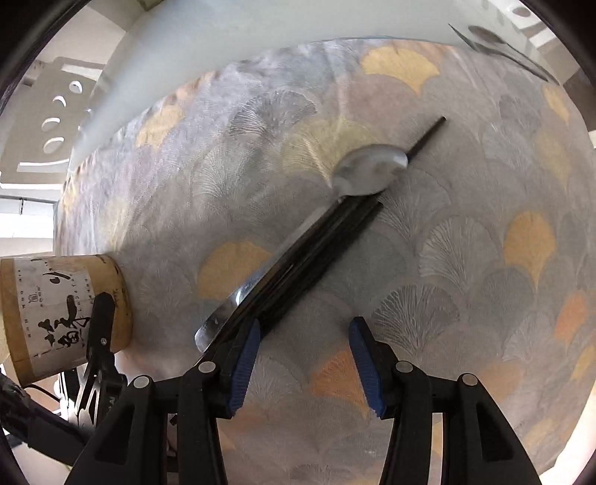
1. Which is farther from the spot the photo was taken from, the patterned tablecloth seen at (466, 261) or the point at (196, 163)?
point at (196, 163)
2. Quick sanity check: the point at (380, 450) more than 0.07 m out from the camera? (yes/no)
yes
